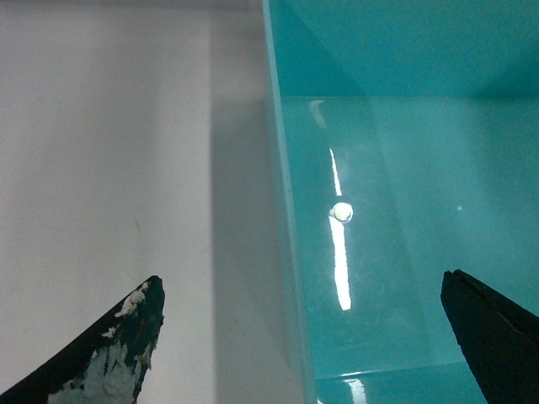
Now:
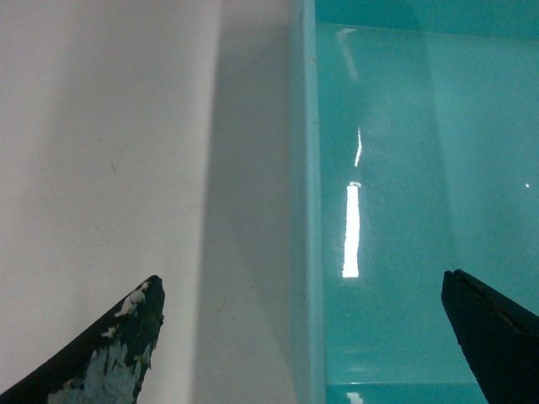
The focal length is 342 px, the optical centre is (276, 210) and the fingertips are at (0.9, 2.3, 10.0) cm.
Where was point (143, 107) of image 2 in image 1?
[156, 175]
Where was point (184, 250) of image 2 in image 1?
[201, 286]
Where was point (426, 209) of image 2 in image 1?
[384, 235]
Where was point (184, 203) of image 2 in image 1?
[195, 247]
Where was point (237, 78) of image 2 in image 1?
[228, 146]
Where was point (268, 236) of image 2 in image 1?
[264, 268]
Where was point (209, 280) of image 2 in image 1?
[223, 308]
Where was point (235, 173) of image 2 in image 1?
[234, 220]
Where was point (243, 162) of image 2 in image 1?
[239, 211]
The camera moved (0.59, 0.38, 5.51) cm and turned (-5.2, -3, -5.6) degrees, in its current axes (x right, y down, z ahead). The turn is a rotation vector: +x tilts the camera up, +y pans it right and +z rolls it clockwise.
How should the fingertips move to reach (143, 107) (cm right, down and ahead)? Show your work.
Match in image 1: (156, 175)
Lens distortion: small
Corrected for the turn = (156, 175) rotated by (5.2, 3, 5.6) degrees = (180, 133)
Parallax in x = 180 − 143 = 37 px
Pixels from centre = 180 − 276 = -96 px
Depth = (focal length × move right − pixels from centre × move ahead) ÷ parallax = (342 × 0.59 − (-96) × 5.51) ÷ 37 = (201.78 − (-528.96)) ÷ 37 = 730.74 ÷ 37 = 19.7 cm
Right of the camera = (x − centre x) × depth ÷ focal length = (143 − 276) × 19.7 ÷ 342 = -7.7 cm
Down from the camera = (y − centre y) × depth ÷ focal length = (107 − 210) × 19.7 ÷ 342 = -5.9 cm
Offset = (right, down, depth) − fingertips = (-7.7, -5.9, 19.7) − (0.9, 2.3, 10.0) = (-8.6, -8.2, 9.7) cm
Would closing now pinch that exact spot? no
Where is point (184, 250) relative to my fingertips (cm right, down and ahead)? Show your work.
Match in image 1: (201, 286)
Lens distortion: small
Corrected for the turn = (201, 286) rotated by (5.2, 3, 5.6) degrees = (215, 247)
Parallax in x = 215 − 184 = 31 px
Pixels from centre = 215 − 276 = -61 px
Depth = (focal length × move right − pixels from centre × move ahead) ÷ parallax = (342 × 0.59 − (-61) × 5.51) ÷ 31 = (201.78 − (-336.11)) ÷ 31 = 537.89 ÷ 31 = 17.4 cm
Right of the camera = (x − centre x) × depth ÷ focal length = (184 − 276) × 17.4 ÷ 342 = -4.7 cm
Down from the camera = (y − centre y) × depth ÷ focal length = (250 − 210) × 17.4 ÷ 342 = 2.0 cm
Offset = (right, down, depth) − fingertips = (-4.7, 2.0, 17.4) − (0.9, 2.3, 10.0) = (-5.6, -0.3, 7.4) cm
Would closing now pinch that exact spot? no
